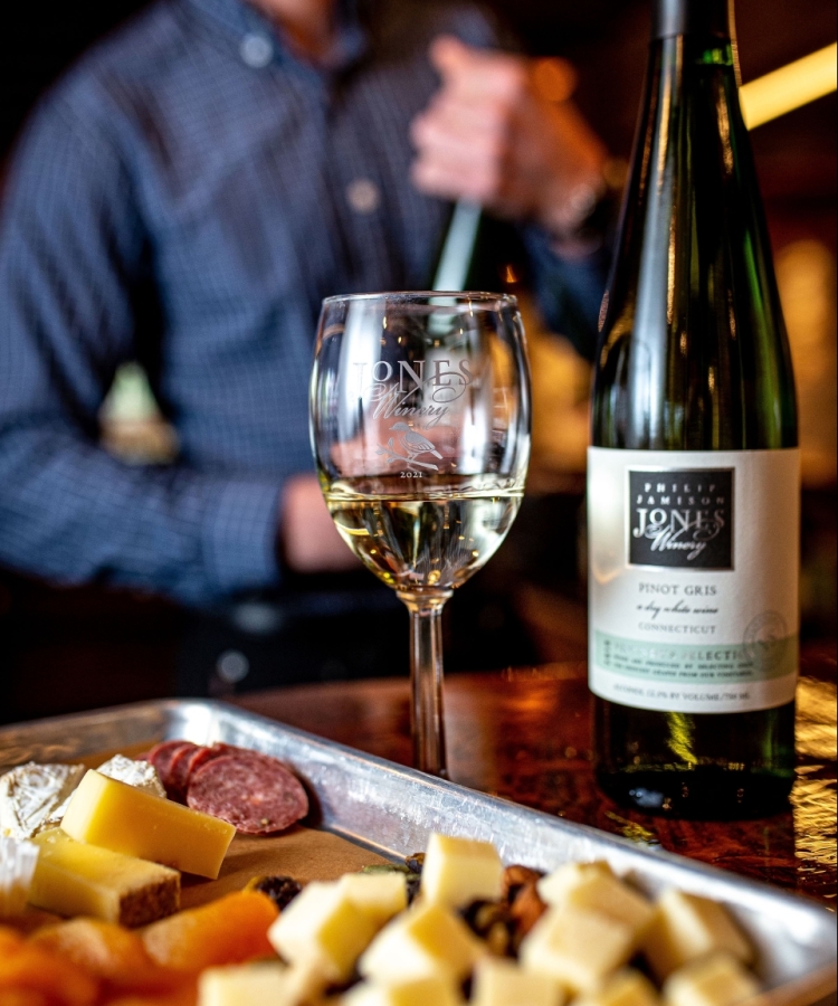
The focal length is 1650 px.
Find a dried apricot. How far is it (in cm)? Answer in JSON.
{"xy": [213, 933], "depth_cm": 45.1}
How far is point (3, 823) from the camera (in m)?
0.535
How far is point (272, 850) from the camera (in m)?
0.545
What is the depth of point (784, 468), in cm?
58.7
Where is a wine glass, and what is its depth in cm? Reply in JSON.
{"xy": [421, 454], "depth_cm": 57.4}
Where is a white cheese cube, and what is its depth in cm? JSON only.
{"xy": [421, 947], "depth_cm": 41.0}
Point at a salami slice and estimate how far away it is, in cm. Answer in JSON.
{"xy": [248, 793], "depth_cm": 56.4}
